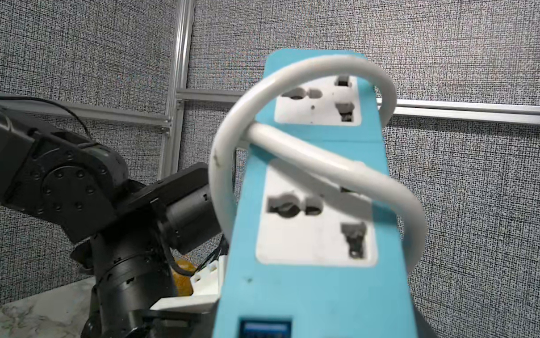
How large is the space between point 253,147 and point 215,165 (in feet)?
0.043

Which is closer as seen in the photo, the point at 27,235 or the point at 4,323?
the point at 4,323

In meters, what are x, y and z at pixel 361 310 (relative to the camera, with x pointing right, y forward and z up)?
(0.021, 0.068, -0.030)

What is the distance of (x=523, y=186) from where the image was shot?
45.3 cm

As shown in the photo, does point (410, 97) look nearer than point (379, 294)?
No

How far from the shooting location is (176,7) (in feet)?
3.251

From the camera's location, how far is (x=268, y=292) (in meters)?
0.073

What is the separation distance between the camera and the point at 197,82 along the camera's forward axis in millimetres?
1008

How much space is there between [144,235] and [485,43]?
2.000 ft

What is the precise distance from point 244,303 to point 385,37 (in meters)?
0.670

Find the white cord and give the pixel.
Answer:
(314,159)

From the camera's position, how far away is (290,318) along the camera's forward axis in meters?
0.069

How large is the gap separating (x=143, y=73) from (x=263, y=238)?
3.254 feet

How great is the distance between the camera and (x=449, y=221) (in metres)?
0.530

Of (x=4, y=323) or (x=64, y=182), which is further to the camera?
(x=4, y=323)

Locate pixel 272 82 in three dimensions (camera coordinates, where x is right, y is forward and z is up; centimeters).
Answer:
(0.1, 9.6, 2.6)

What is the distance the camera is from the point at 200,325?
8.9 centimetres

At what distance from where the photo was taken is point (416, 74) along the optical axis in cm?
57.3

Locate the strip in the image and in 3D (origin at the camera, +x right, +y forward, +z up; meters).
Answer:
[314,289], at (0.011, 0.072, -0.026)
